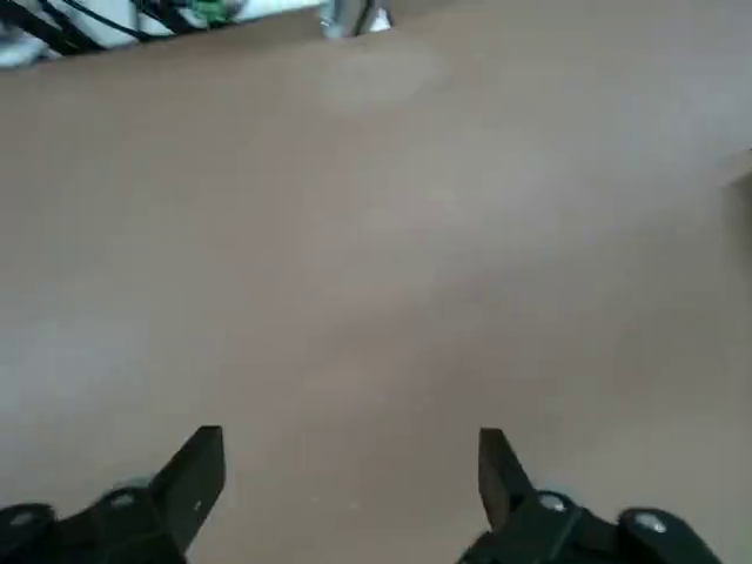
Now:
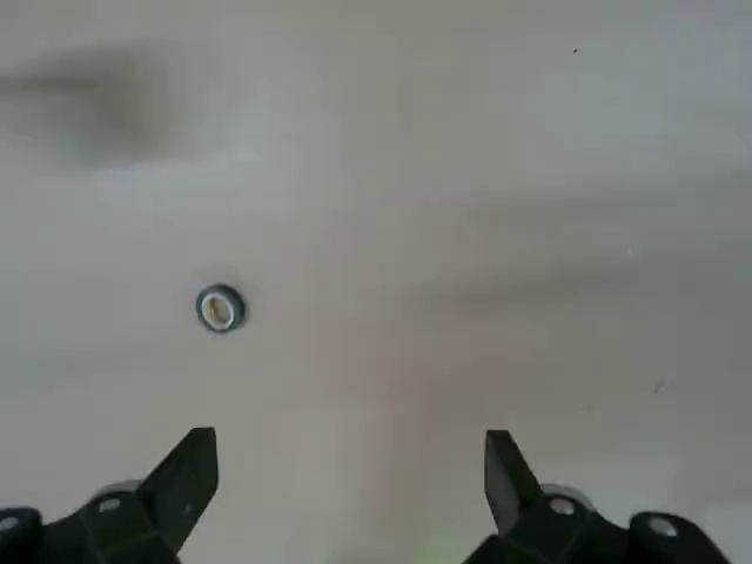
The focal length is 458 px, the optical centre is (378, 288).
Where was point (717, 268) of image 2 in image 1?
[453, 488]
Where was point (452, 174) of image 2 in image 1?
hidden
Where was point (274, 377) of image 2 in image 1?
out of view
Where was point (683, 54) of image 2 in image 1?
[343, 314]
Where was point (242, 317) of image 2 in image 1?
out of view
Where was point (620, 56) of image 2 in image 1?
[285, 330]
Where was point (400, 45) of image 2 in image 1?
[42, 380]
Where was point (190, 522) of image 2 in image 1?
on the gripper
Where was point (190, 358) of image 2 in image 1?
out of view
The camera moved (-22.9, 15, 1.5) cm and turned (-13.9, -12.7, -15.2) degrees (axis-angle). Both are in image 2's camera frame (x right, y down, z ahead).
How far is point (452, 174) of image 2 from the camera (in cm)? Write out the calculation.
Match in image 1: hidden, so can't triangulate
Estimated depth ≈ 48.7 cm
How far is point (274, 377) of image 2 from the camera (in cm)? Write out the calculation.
Match in image 1: out of view, so can't triangulate
Estimated depth ≈ 54.4 cm
